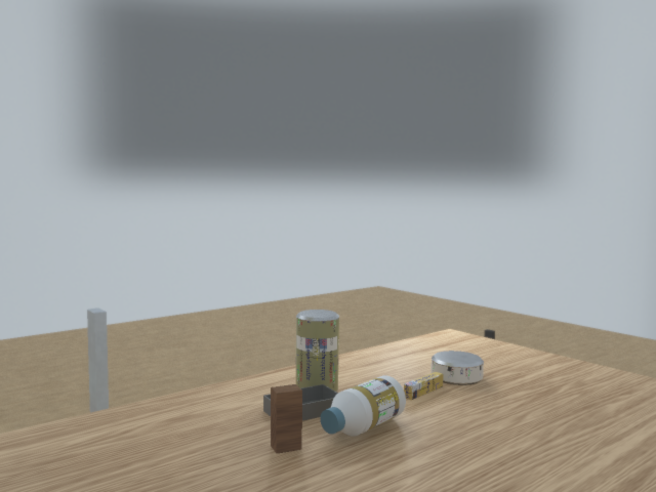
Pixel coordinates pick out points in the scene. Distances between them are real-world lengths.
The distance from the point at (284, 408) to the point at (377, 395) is 13.3 centimeters.
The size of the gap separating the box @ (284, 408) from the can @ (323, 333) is 15.5 centimeters.
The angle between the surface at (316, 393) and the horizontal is 89 degrees.
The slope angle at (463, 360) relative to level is 1 degree.
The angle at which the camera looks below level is 6 degrees.
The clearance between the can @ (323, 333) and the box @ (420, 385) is 10.0 centimeters.
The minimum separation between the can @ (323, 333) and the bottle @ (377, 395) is 7.9 centimeters.
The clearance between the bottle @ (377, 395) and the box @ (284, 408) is 3.0 centimeters.
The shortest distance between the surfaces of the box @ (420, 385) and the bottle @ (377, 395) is 7.5 centimeters.
